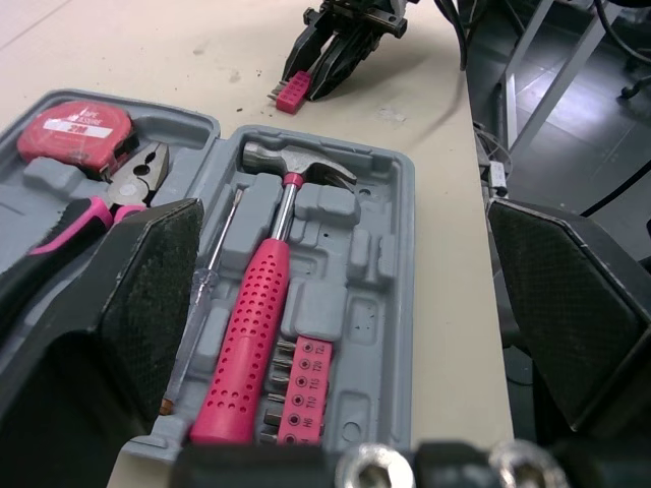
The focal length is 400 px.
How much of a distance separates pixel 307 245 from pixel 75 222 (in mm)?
116

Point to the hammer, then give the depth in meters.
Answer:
(248, 336), 0.176 meters

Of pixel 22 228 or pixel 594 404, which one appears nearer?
pixel 594 404

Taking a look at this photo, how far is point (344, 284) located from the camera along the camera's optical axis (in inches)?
8.26

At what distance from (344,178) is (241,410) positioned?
5.95 inches

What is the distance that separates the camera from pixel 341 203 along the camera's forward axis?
236 millimetres

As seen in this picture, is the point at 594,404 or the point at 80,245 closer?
the point at 594,404

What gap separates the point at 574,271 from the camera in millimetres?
66

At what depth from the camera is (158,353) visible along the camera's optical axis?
70 mm

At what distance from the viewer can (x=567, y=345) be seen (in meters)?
0.07

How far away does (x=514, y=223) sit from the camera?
0.09 meters

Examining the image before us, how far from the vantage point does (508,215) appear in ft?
0.29

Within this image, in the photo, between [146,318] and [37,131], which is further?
[37,131]

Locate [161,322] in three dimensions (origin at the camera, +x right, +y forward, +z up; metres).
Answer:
(-0.029, 0.070, -0.014)

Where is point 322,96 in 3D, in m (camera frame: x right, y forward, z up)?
(-0.003, 0.320, 0.118)

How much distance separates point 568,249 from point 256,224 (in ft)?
0.55

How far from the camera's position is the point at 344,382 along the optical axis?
0.589ft

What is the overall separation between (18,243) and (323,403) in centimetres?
17.7
